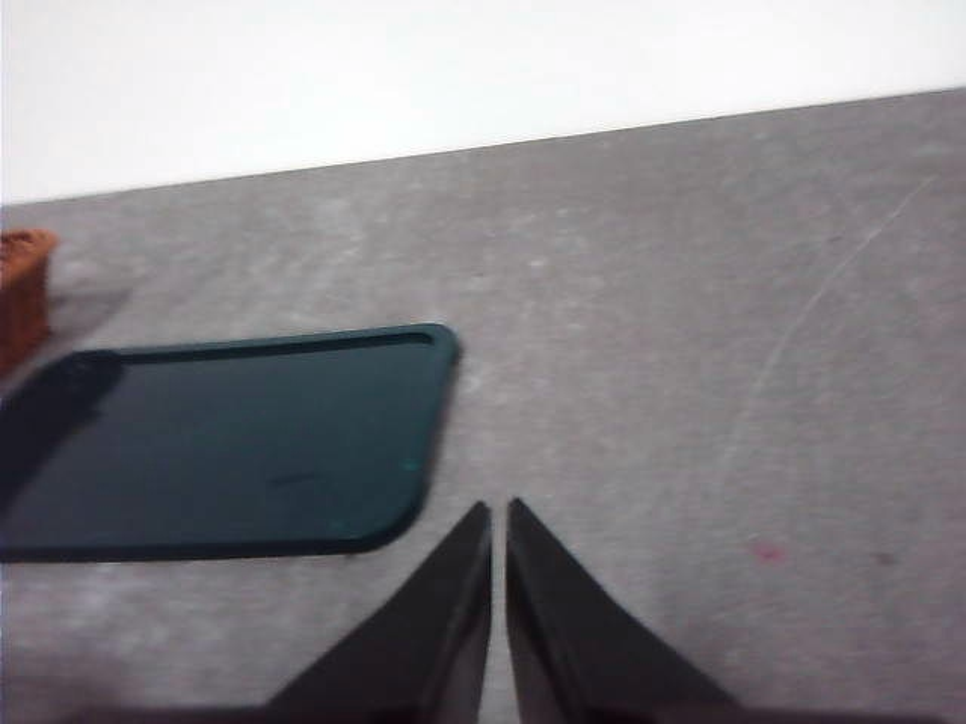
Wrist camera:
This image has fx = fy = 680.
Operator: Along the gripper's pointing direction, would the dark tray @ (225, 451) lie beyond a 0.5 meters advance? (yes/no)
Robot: No.
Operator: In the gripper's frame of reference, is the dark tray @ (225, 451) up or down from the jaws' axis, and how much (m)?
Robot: You'd move 0.094 meters down.
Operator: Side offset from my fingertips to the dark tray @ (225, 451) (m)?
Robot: 0.135 meters left, roughly.
